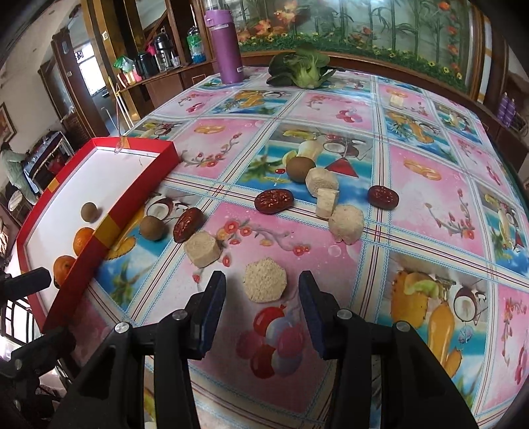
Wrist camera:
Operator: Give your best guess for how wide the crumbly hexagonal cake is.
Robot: 0.026 meters
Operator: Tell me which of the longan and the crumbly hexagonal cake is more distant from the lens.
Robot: The longan, I'd say.
